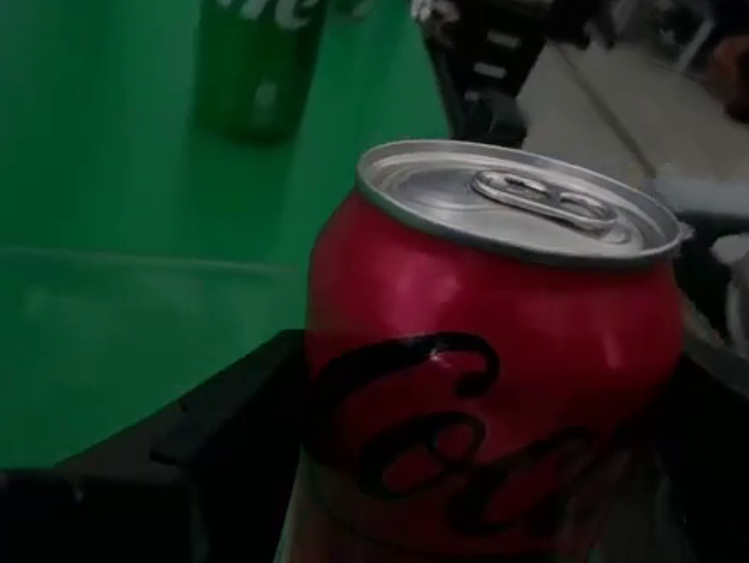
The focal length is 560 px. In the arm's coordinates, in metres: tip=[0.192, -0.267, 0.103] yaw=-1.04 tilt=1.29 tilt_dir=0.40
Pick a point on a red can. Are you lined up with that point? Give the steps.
Red can: pixel (496, 357)
Where the gripper would land if it went straight down: (464, 356)
Error right in the picture ≈ -0.009 m (as if seen from straight overhead; perspective puts the point's pixel right of the landing spot)
Error up in the picture ≈ -0.023 m
Picture right, in the arm's axes = (cos(yaw), sin(yaw)) = (cos(-1.04), sin(-1.04)) = (0.506, -0.862)
Picture up, in the arm's axes = (-sin(yaw), cos(yaw)) = (0.862, 0.506)
Move = error right × picture right + error up × picture up = -0.009 × (0.506, -0.862) + (-0.023) × (0.862, 0.506) = (-0.024, -0.004) m
New position = tip + move = (0.192, -0.267) + (-0.024, -0.004) = (0.168, -0.271) m
Distance to move = √((-0.024)² + (-0.004)²) = 0.024 m
Lined up (within 0.02 m)? 0.024 ≥ 0.02, so no
